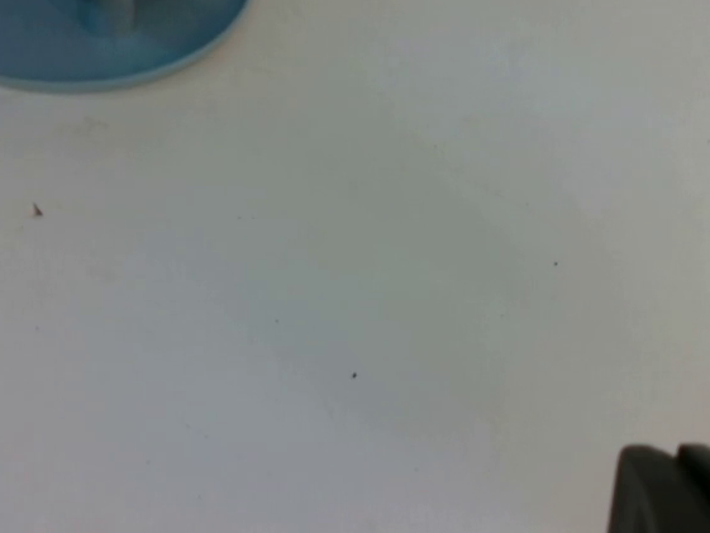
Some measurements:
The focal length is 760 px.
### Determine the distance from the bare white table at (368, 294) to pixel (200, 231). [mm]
75

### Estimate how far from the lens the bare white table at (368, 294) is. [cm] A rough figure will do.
32

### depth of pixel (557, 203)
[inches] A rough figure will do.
15

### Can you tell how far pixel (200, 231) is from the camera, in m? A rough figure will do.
0.32

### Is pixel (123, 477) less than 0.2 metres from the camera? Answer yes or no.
no

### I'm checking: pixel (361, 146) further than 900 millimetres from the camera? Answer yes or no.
no

